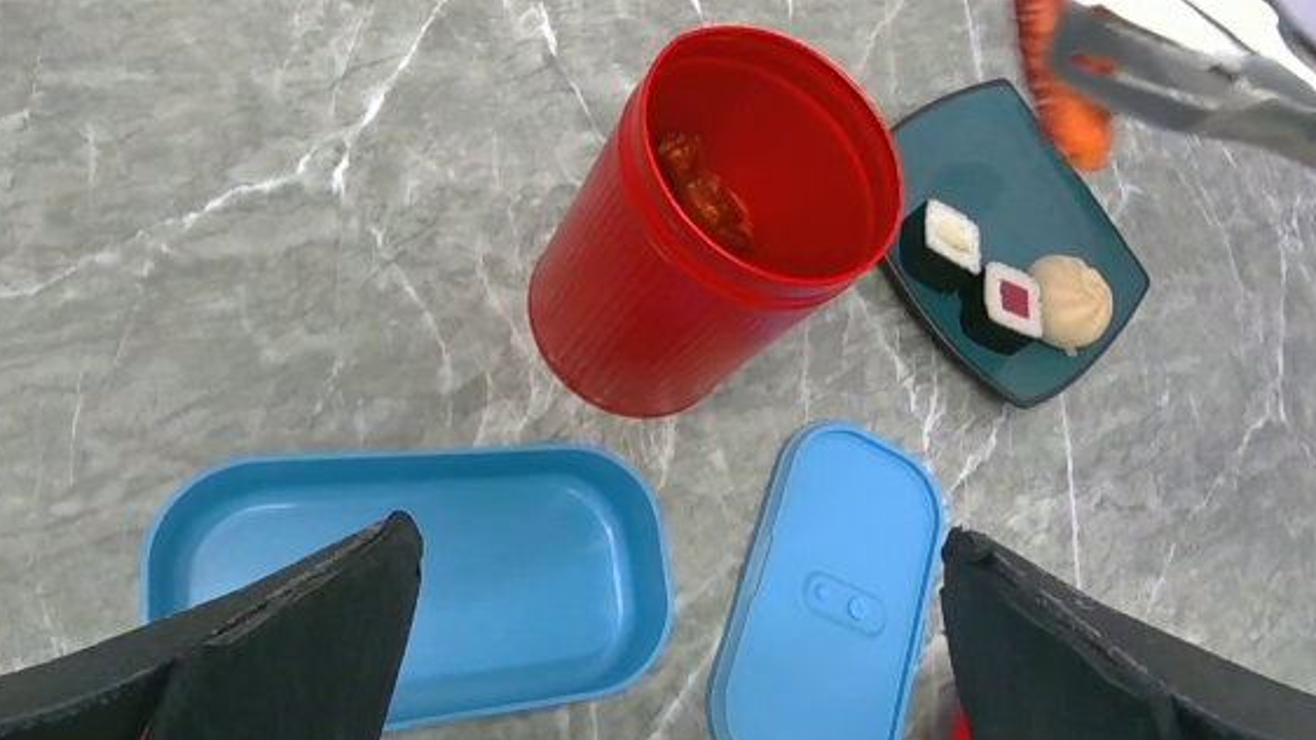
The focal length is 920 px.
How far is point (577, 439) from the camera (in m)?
0.428
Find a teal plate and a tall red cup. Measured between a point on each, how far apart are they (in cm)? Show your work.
Teal plate: pixel (975, 151), depth ≈ 57.4 cm
Tall red cup: pixel (647, 312), depth ≈ 34.9 cm
Offset in the image plane ≈ 23.1 cm
Depth offset = 57.4 − 34.9 = 22.5 cm
Total distance = √(offset in the image plane² + depth offset²) = √(23.1² + 22.5²) = 32.2 cm
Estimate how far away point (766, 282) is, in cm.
31.0
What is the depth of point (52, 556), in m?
0.330
